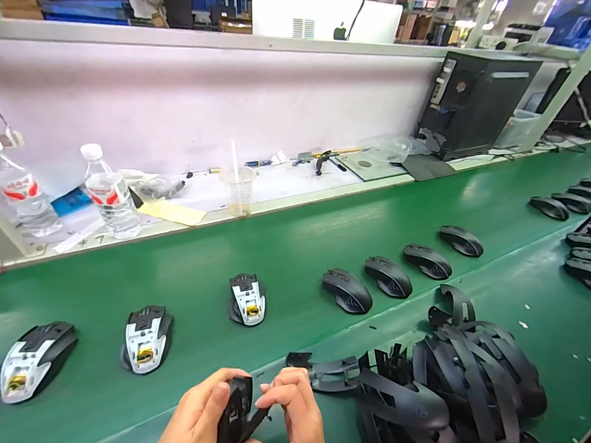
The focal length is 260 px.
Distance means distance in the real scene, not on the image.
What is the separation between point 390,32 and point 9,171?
1361mm

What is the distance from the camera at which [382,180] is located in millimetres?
974

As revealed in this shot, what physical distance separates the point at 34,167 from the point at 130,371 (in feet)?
1.920

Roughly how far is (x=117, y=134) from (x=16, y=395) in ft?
2.086

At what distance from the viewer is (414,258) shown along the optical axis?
661mm

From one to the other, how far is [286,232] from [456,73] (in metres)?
0.925

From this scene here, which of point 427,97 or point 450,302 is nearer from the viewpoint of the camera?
point 450,302

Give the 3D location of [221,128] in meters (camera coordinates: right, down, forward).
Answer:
(-0.249, -0.312, 0.865)

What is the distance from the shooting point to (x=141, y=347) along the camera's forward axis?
42.9cm

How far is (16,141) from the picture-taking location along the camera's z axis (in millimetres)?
418

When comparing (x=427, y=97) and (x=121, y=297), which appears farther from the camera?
(x=427, y=97)

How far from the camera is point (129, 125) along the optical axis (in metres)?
0.755

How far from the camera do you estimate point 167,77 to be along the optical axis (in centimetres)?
73.0

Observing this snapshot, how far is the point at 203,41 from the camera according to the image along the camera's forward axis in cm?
70.3

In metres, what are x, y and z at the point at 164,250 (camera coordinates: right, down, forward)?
(-0.374, 0.084, 0.737)

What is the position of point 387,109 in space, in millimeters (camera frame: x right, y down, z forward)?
(403, -489, 1133)

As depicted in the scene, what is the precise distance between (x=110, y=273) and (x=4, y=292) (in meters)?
0.191

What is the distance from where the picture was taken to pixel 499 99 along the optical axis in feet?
3.223

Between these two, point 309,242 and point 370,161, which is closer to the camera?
point 309,242

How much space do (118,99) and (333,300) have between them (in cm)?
77.3

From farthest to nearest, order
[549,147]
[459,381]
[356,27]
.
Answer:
[549,147] > [356,27] > [459,381]

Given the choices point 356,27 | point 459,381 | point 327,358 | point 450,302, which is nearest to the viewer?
point 459,381

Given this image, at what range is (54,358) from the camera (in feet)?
1.345
